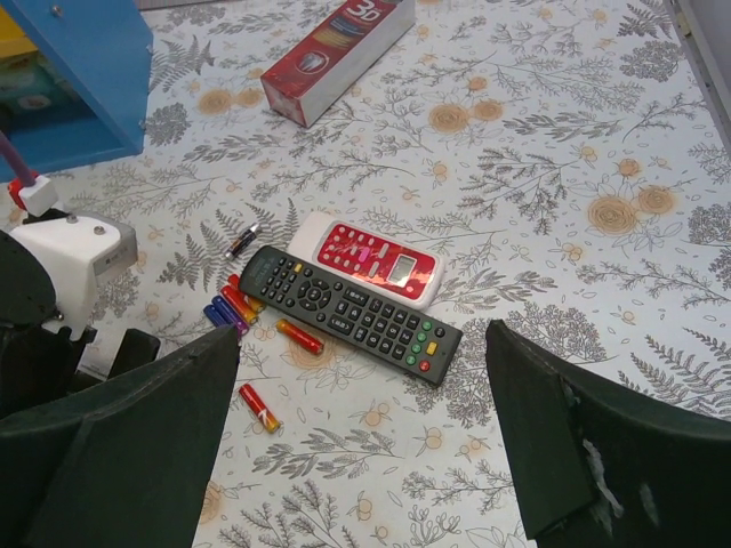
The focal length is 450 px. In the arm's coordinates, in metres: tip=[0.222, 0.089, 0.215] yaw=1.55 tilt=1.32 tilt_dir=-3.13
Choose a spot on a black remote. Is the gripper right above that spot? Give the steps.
Black remote: pixel (318, 297)
Going straight down, the gripper lands at: (399, 423)
Error right in the picture ≈ -0.061 m
Error up in the picture ≈ 0.095 m
Picture right, in the arm's axes = (cos(yaw), sin(yaw)) = (cos(1.55), sin(1.55)) = (0.021, 1.000)
Picture up, in the arm's axes = (-sin(yaw), cos(yaw)) = (-1.000, 0.021)
Move = error right × picture right + error up × picture up = -0.061 × (0.021, 1.000) + 0.095 × (-1.000, 0.021) = (-0.096, -0.059) m
New position = tip + move = (0.222, 0.089) + (-0.096, -0.059) = (0.126, 0.030) m
Distance to move = √((-0.096)² + (-0.059)²) = 0.113 m
Lined up (within 0.02 m)? 0.113 ≥ 0.02, so no
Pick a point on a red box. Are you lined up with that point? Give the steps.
Red box: pixel (323, 65)
Going straight down, the gripper lands at: (399, 423)
Error right in the picture ≈ -0.064 m
Error up in the picture ≈ 0.342 m
Picture right, in the arm's axes = (cos(yaw), sin(yaw)) = (cos(1.55), sin(1.55)) = (0.021, 1.000)
Picture up, in the arm's axes = (-sin(yaw), cos(yaw)) = (-1.000, 0.021)
Move = error right × picture right + error up × picture up = -0.064 × (0.021, 1.000) + 0.342 × (-1.000, 0.021) = (-0.343, -0.057) m
New position = tip + move = (0.222, 0.089) + (-0.343, -0.057) = (-0.121, 0.032) m
Distance to move = √((-0.343)² + (-0.057)²) = 0.348 m
Lined up (within 0.02 m)? 0.348 ≥ 0.02, so no
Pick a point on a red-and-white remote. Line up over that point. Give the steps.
Red-and-white remote: pixel (404, 273)
Going straight down, the gripper lands at: (399, 423)
Error right in the picture ≈ 0.009 m
Error up in the picture ≈ 0.116 m
Picture right, in the arm's axes = (cos(yaw), sin(yaw)) = (cos(1.55), sin(1.55)) = (0.021, 1.000)
Picture up, in the arm's axes = (-sin(yaw), cos(yaw)) = (-1.000, 0.021)
Move = error right × picture right + error up × picture up = 0.009 × (0.021, 1.000) + 0.116 × (-1.000, 0.021) = (-0.116, 0.011) m
New position = tip + move = (0.222, 0.089) + (-0.116, 0.011) = (0.106, 0.100) m
Distance to move = √((-0.116)² + 0.011²) = 0.117 m
Lined up before moving (within 0.02 m)? 0.117 ≥ 0.02, so no
